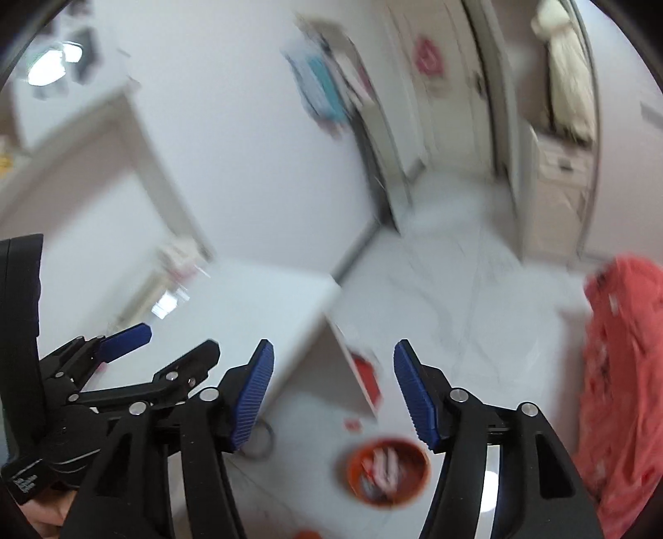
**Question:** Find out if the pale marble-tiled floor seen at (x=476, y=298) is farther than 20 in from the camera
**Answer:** yes

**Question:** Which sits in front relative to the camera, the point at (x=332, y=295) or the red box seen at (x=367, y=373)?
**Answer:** point at (x=332, y=295)

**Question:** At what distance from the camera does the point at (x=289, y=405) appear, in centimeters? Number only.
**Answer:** 103.5

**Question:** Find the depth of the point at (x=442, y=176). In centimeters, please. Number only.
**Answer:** 233.6

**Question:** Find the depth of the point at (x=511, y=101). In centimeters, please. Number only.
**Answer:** 118.4

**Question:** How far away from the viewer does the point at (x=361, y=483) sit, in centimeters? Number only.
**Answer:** 64.3

